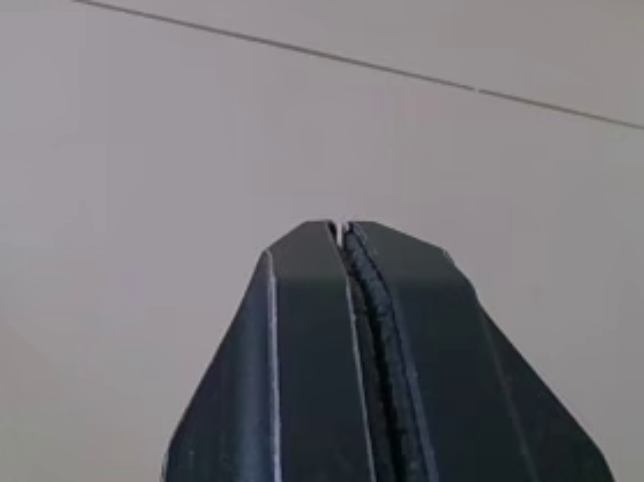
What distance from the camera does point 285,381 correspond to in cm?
6.6

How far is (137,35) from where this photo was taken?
0.315 m

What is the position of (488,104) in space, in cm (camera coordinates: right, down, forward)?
(5.8, -4.8, 33.1)

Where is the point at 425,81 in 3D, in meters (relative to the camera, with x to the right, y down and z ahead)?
(0.036, -0.057, 0.332)

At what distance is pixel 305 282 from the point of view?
0.076 m

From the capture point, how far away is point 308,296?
0.243 ft

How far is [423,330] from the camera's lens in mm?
73

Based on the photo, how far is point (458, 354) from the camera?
72 mm

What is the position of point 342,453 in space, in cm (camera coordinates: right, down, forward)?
(0.1, 1.4, 6.2)

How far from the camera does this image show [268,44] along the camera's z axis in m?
0.329

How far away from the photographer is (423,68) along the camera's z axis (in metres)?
0.338

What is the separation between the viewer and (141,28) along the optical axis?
1.046ft
